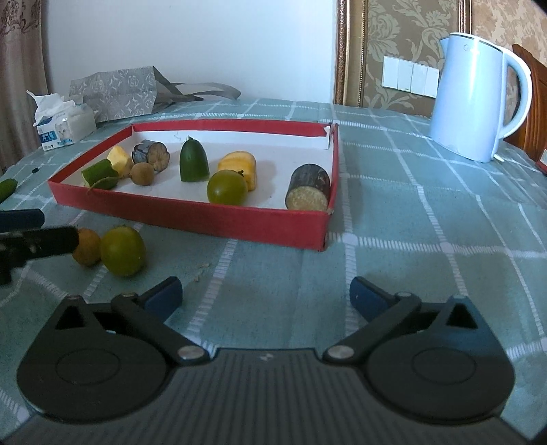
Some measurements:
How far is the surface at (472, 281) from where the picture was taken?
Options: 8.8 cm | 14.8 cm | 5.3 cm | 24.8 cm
14.8 cm
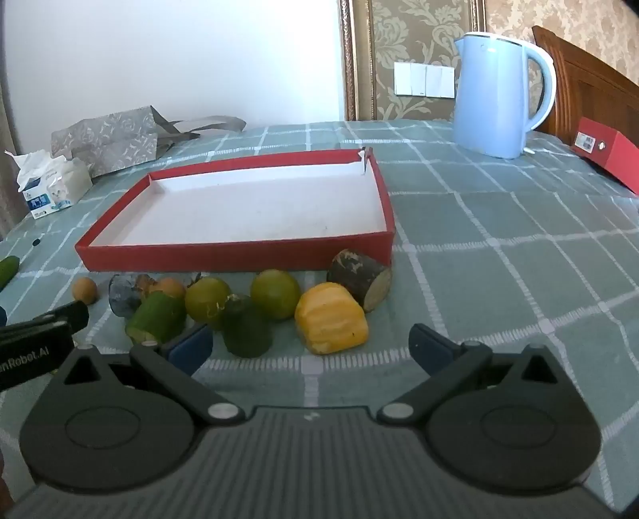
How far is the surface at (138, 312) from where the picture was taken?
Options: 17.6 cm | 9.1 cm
17.6 cm
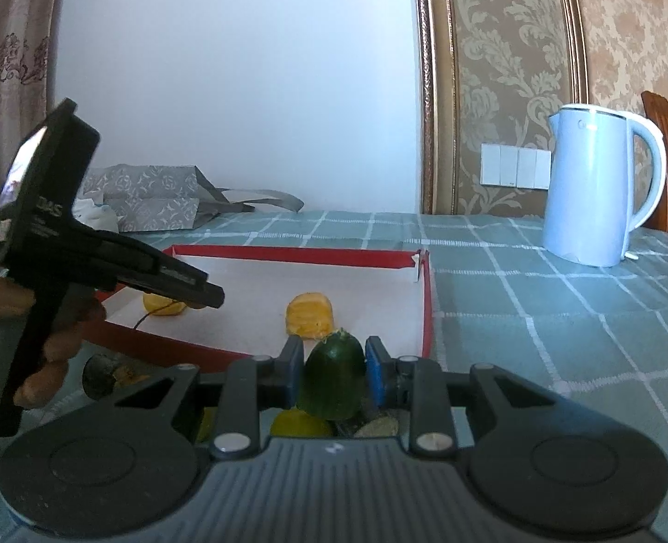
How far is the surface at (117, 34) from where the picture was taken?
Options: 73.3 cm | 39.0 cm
73.3 cm
